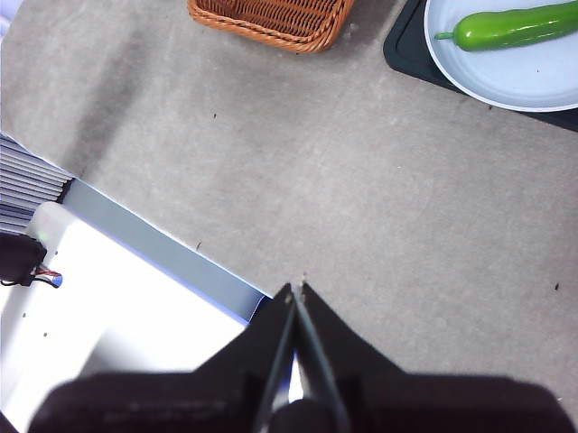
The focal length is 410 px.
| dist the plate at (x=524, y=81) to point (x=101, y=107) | 516 mm |
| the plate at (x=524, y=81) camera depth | 362 mm |
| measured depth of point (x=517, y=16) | 346 mm |
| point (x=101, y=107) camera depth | 568 mm |
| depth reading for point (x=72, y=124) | 585 mm |
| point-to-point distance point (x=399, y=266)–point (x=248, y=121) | 237 mm |
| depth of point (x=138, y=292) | 506 mm |
